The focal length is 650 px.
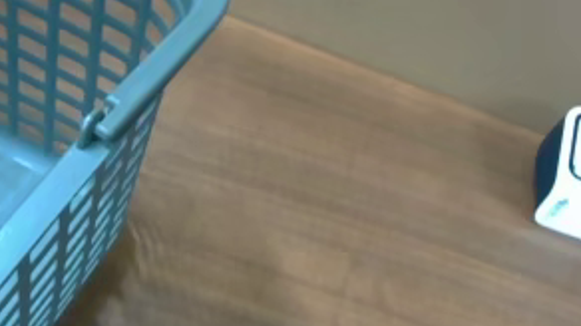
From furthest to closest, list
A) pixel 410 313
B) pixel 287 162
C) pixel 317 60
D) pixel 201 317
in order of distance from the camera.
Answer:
1. pixel 317 60
2. pixel 287 162
3. pixel 410 313
4. pixel 201 317

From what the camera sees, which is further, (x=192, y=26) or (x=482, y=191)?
(x=482, y=191)

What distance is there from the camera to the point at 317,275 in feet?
2.013

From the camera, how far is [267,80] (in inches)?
30.13

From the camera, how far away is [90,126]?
11.59 inches

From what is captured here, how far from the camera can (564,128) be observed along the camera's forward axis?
0.728m

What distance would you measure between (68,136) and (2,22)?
109 millimetres

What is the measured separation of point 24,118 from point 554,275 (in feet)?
1.833

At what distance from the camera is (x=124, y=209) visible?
0.468m

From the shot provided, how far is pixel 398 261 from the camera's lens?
25.59 inches

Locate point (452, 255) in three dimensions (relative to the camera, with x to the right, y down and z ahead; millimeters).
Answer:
(169, 97, 673)

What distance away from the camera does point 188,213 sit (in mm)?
618

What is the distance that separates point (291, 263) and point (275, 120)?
0.184 m

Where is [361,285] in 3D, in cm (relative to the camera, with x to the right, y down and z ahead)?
(6.8, 11.9, 61.9)

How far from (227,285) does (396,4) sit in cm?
38.6

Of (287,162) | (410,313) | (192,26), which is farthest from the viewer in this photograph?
(287,162)

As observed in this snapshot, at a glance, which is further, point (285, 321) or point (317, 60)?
point (317, 60)

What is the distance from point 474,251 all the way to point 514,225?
2.80 inches

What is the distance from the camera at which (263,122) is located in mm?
723

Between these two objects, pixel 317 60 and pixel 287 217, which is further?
pixel 317 60

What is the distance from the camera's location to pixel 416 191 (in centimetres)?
71.7

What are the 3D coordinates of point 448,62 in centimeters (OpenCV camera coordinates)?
(19.0, -11.9, 80.0)

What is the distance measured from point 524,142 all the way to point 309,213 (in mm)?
325
